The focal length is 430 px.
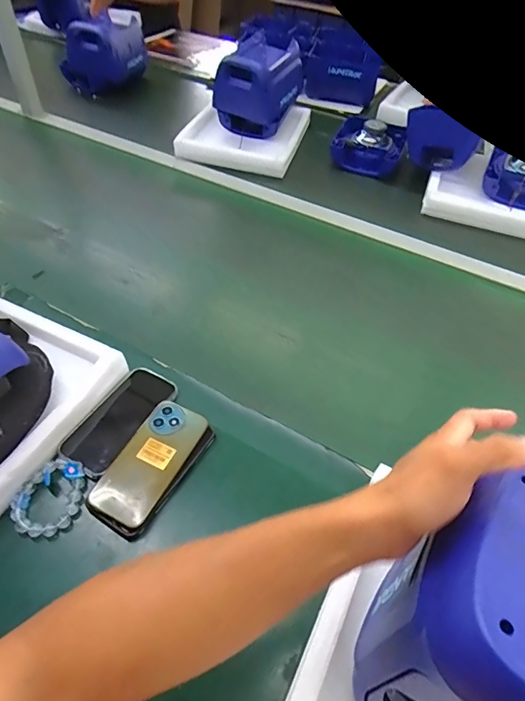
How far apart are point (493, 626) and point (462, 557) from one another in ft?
0.130

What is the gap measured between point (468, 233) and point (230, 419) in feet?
2.467

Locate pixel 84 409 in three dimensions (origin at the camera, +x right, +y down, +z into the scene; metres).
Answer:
(-0.231, 0.076, 0.559)

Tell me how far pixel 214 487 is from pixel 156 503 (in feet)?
0.251

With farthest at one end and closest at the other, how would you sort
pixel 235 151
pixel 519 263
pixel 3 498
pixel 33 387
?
pixel 235 151, pixel 519 263, pixel 33 387, pixel 3 498

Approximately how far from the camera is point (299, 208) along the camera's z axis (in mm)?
1024

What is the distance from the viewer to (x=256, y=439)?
0.586 meters

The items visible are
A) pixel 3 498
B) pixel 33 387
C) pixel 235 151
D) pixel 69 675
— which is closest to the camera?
pixel 69 675

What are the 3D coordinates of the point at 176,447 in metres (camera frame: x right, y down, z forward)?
(-0.108, 0.121, 0.541)

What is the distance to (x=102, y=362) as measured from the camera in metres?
0.582

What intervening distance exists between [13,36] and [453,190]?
1.156 metres

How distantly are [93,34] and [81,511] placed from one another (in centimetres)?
148.0

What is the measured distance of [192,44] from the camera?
1.910 meters

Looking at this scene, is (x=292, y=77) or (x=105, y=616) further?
(x=292, y=77)

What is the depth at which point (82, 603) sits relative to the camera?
0.887 ft

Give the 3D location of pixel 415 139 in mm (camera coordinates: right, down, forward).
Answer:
(388, -533, 1095)

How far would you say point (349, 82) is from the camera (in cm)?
139.4

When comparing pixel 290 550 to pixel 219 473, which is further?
pixel 219 473

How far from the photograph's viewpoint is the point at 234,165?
43.18 inches

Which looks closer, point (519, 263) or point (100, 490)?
point (100, 490)

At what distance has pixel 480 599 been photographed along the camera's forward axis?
23.0 cm

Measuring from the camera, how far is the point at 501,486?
11.06 inches

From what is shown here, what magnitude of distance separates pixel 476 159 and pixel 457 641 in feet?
4.041
